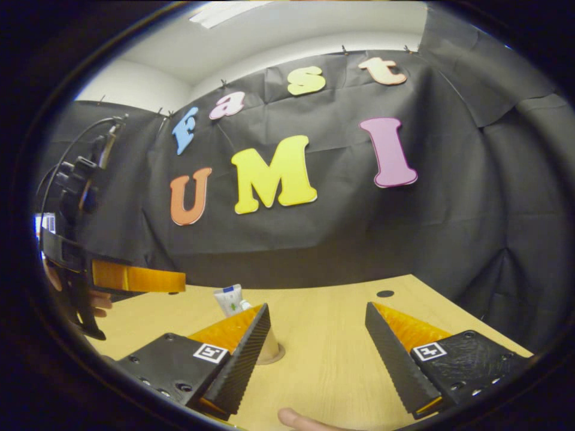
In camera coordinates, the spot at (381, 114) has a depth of 57.6 cm.
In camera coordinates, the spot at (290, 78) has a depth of 79.4 cm.
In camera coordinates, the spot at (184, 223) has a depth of 88.7 cm.
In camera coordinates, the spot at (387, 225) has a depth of 57.3 cm.
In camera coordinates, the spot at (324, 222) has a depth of 64.9 cm.
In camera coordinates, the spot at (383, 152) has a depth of 56.1 cm.
